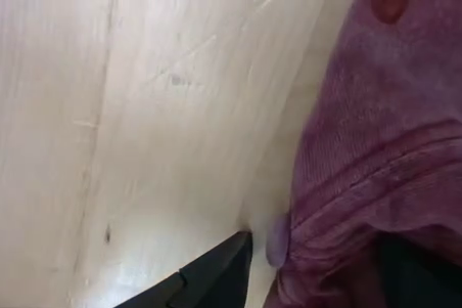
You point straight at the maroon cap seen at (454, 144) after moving 0.03 m to the right and 0.04 m up.
